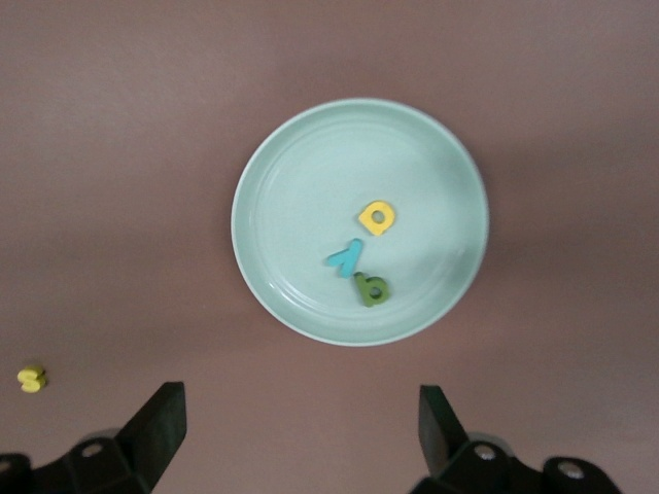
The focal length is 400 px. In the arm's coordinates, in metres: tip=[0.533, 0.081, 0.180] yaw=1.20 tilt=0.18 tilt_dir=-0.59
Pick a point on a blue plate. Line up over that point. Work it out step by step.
Blue plate: at (346, 154)
Spot straight below the gripper: (325, 257)
Offset right in the picture ≈ 0.018 m
Offset up in the picture ≈ 0.085 m
Picture right, in the arm's axes = (cos(yaw), sin(yaw)) = (cos(1.20), sin(1.20)) = (0.362, 0.932)
Picture up, in the arm's axes = (-sin(yaw), cos(yaw)) = (-0.932, 0.362)
Move = offset right × picture right + offset up × picture up = 0.018 × (0.362, 0.932) + 0.085 × (-0.932, 0.362) = (-0.073, 0.048) m
Target = tip + move = (0.533, 0.081) + (-0.073, 0.048) = (0.460, 0.129) m
Distance to move = √((-0.073)² + 0.048²) = 0.087 m
Lined up already (within 0.02 m)? 0.087 ≥ 0.02, so no
